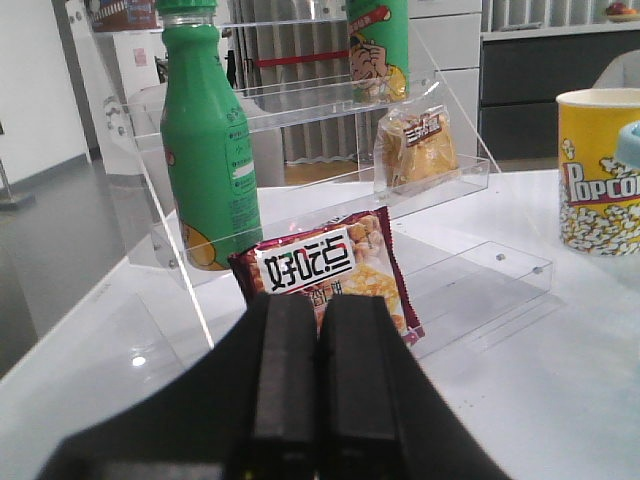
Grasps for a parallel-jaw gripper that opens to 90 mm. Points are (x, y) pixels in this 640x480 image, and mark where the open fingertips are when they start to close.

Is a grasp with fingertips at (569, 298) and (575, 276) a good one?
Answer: No

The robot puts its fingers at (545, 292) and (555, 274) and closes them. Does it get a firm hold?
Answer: Yes

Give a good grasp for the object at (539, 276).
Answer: [[509, 283], [573, 278]]

